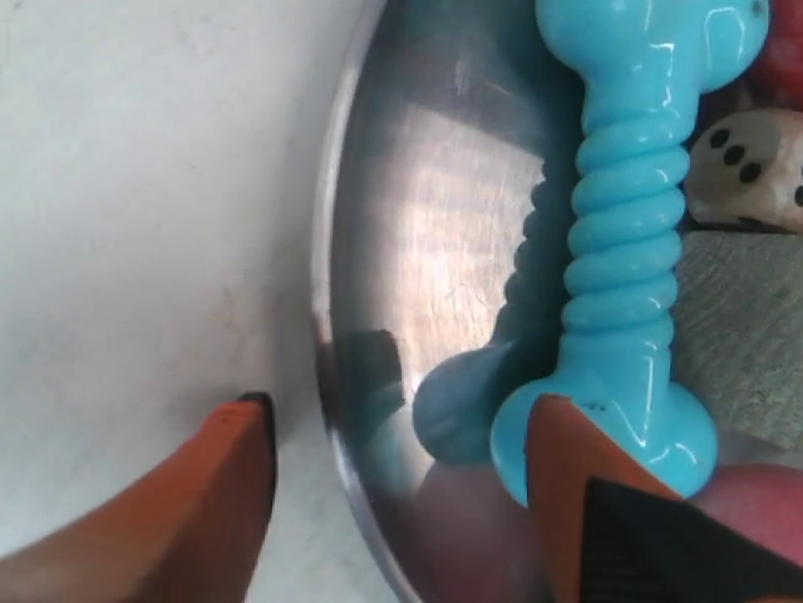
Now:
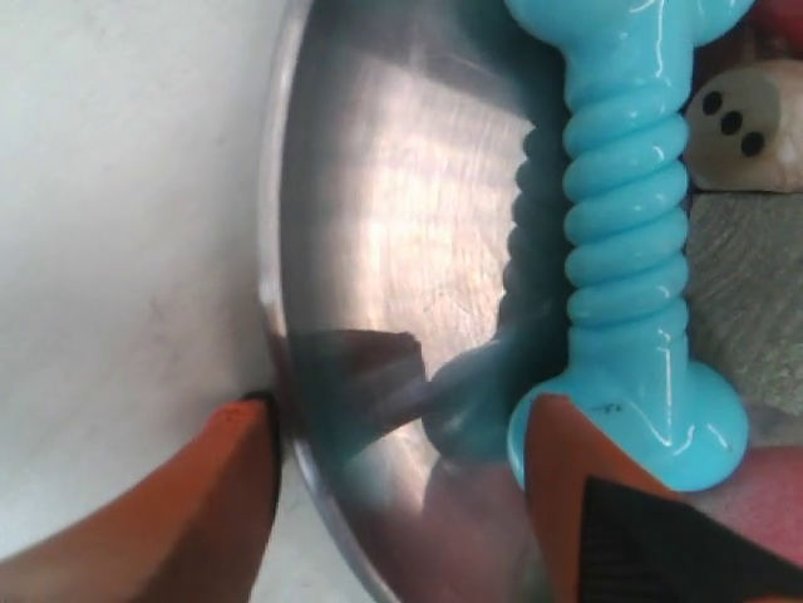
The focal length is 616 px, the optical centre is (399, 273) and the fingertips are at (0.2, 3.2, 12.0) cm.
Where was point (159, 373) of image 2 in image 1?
[228, 357]
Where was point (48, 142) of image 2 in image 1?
[142, 143]
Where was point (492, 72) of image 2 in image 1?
[520, 98]
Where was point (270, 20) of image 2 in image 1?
[338, 36]
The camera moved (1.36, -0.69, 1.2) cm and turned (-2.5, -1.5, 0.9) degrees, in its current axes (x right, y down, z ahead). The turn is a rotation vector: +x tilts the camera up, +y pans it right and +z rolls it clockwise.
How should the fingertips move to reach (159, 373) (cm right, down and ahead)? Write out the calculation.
Match in image 1: (228, 357)
Lens distortion: small
Corrected for the turn = (228, 357) rotated by (2.5, 1.5, -0.9) degrees = (247, 332)
Disparity in x = 247 - 159 = 88 px
Pixels from centre = 247 - 399 = -152 px
Depth = (focal length * move right - pixels from centre * move ahead) / disparity = (616 * 1.36 - (-152) * 1.2) / 88 = (837.76 - (-182.4)) / 88 = 1020.16 / 88 = 11.6 cm
Right of the camera = (x - centre x) * depth / focal length = (159 - 399) * 11.6 / 616 = -4.5 cm
Down from the camera = (y - centre y) * depth / focal length = (373 - 273) * 11.6 / 616 = 1.9 cm
Offset = (right, down, depth) - fingertips = (-4.5, 1.9, 11.6) - (0.2, 3.2, 12.0) = (-4.7, -1.3, -0.4) cm
Between the fingers? maybe
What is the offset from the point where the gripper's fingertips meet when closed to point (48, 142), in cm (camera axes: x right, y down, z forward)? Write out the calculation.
Match in image 1: (142, 143)
Lens distortion: small
Corrected for the turn = (142, 143) rotated by (2.5, 1.5, -0.9) degrees = (156, 120)
Disparity in x = 156 - 48 = 108 px
Pixels from centre = 156 - 399 = -243 px
Depth = (focal length * move right - pixels from centre * move ahead) / disparity = (616 * 1.36 - (-243) * 1.2) / 108 = (837.76 - (-291.6)) / 108 = 1129.36 / 108 = 10.5 cm
Right of the camera = (x - centre x) * depth / focal length = (48 - 399) * 10.5 / 616 = -6.0 cm
Down from the camera = (y - centre y) * depth / focal length = (142 - 273) * 10.5 / 616 = -2.2 cm
Offset = (right, down, depth) - fingertips = (-6.0, -2.2, 10.5) - (0.2, 3.2, 12.0) = (-6.2, -5.4, -1.5) cm
Between the fingers? no
